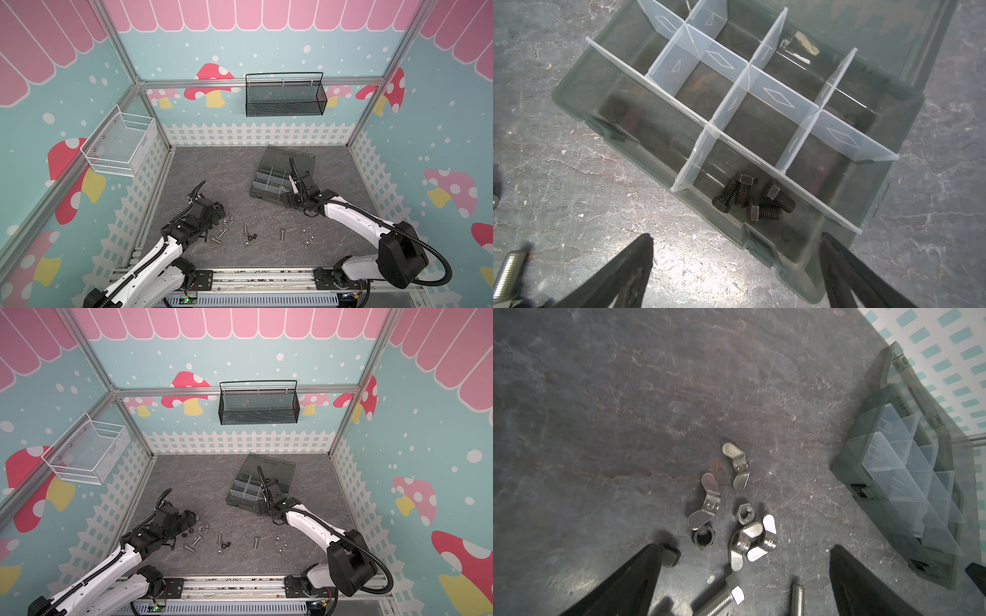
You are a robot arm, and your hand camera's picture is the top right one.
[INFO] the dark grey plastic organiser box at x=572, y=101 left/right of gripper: Left
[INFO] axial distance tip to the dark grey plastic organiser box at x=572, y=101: 0.120 metres
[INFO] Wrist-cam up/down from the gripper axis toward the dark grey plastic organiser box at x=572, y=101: Up
